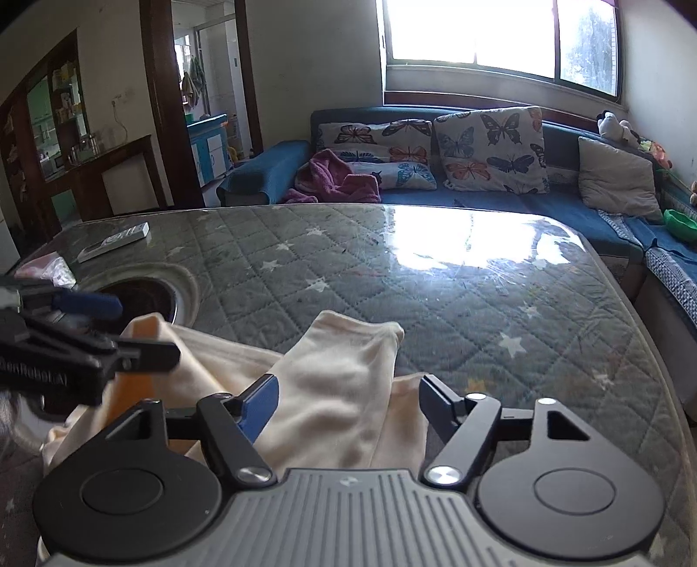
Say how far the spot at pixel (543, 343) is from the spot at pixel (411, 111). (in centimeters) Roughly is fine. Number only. 165
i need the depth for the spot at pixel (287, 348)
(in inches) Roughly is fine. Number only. 10
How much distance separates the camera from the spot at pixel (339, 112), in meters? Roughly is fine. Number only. 1.57
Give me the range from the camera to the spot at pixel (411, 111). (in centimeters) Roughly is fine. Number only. 150
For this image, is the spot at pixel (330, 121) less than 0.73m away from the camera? No
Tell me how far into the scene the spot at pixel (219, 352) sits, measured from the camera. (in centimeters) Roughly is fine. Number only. 25
